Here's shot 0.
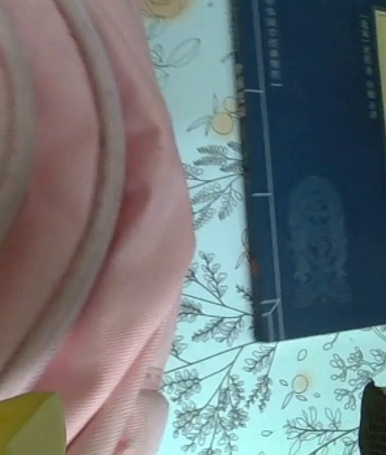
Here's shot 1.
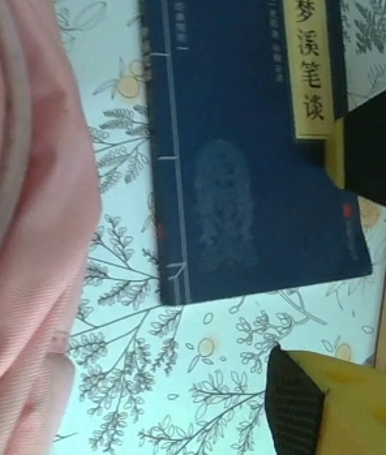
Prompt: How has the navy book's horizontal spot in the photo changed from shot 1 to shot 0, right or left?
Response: right

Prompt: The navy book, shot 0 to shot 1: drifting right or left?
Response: left

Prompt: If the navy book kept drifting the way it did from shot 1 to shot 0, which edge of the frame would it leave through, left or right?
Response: right

